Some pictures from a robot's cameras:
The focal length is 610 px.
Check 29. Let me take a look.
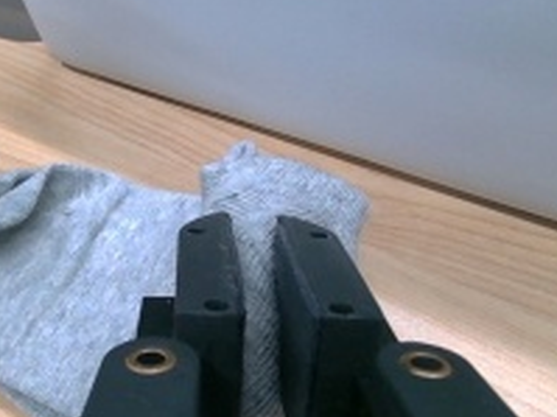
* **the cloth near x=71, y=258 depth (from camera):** 180 mm.
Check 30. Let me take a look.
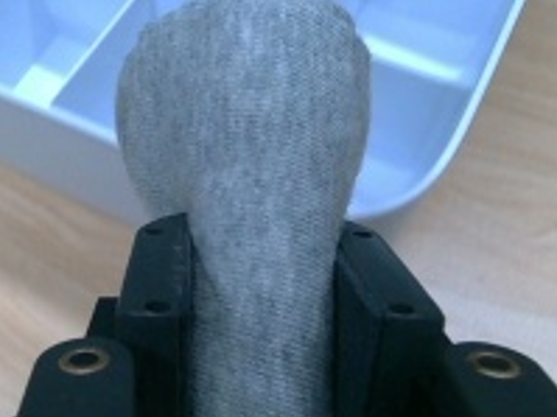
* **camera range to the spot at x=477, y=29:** 280 mm.
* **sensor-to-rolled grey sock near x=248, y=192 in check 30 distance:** 87 mm.
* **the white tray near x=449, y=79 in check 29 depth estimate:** 166 mm.
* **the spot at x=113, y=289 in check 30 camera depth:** 226 mm.
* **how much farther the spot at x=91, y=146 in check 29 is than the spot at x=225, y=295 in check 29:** 156 mm.
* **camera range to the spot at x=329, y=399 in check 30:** 89 mm.
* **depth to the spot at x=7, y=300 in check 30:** 223 mm.
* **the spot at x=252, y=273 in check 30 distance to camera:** 87 mm.
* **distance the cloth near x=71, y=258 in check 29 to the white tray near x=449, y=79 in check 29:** 118 mm.
